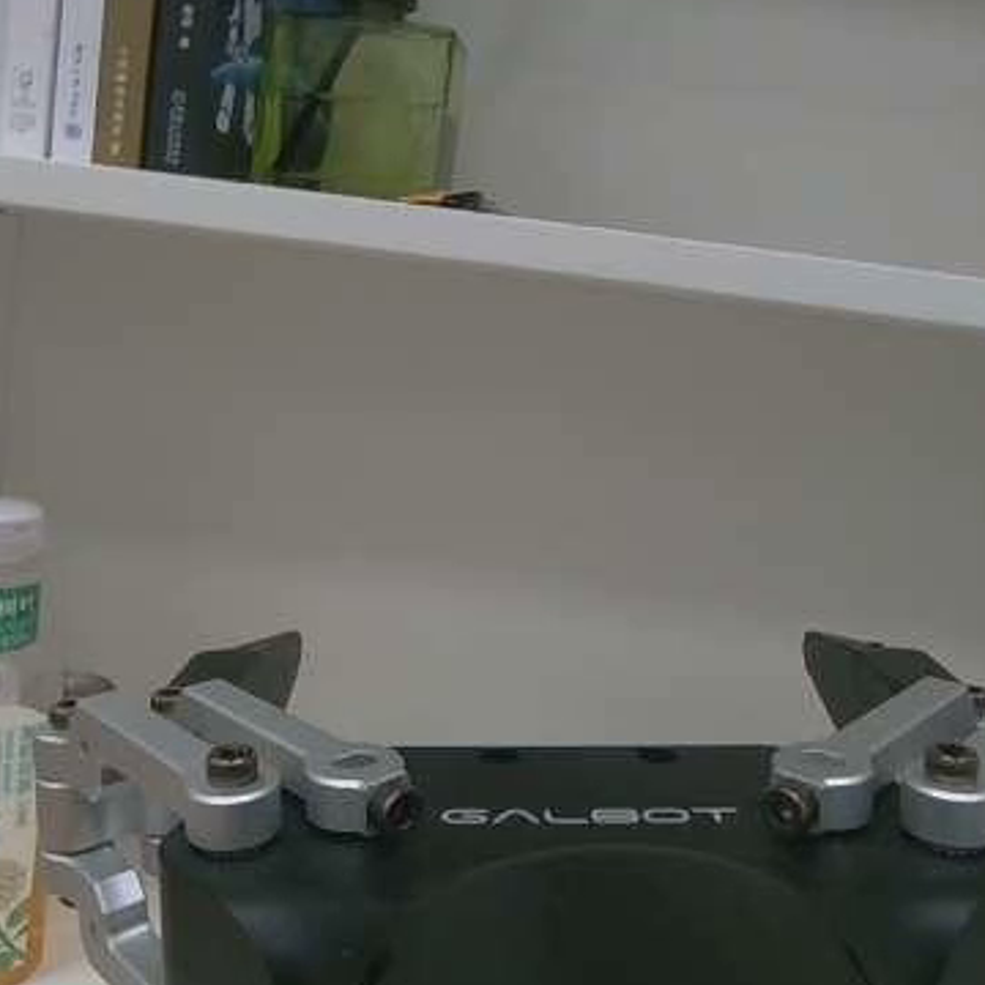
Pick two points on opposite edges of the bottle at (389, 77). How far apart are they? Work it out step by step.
True size ≈ 9.3 cm
Opposite edges: (265, 65), (461, 85)
Size in the image = √((461 − 265)² + (85 − 65)²) = 197 px
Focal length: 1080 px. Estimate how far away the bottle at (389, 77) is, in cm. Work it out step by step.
Distance from the camera = focal length × true size / size in the image = 1080 × 9.3 / 197 = 51.0 cm
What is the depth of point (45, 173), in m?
0.409
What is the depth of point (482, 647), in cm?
66.1
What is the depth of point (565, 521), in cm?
65.2
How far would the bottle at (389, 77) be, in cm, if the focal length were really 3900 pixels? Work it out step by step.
Distance from the camera = focal length × true size / size in the image = 3900 × 9.3 / 197 = 184.1 cm
